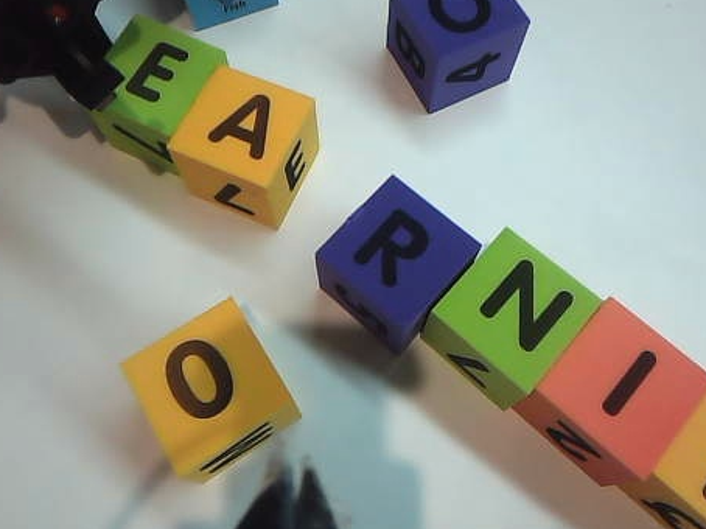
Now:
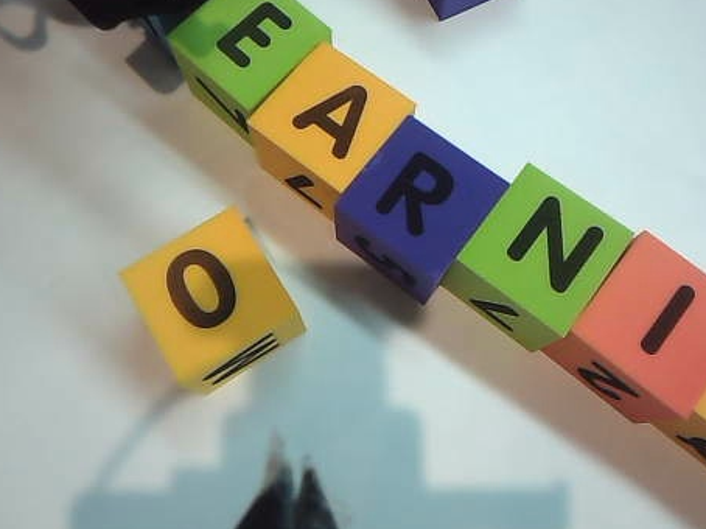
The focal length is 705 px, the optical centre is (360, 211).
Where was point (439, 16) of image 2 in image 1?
[427, 110]
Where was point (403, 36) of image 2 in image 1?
[391, 124]
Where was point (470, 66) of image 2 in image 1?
[453, 151]
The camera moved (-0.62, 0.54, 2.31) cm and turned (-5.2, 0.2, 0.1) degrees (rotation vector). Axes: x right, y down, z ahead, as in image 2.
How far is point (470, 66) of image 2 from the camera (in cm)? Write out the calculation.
Same point in image 1: (453, 151)
Lens distortion: small
With the camera's turn undone = (453, 151) rotated by (5.2, -0.2, -0.1) degrees = (451, 86)
Parallax in y = 86 - 66 = 20 px
Pixels from centre = 86 - 211 = -125 px
Depth = (focal length · move down - pixels from centre · move ahead) / parallax = (705 · 0.54 - (-125) · 2.31) / 20 = (380.7 - (-288.75)) / 20 = 669.45 / 20 = 33.5 cm
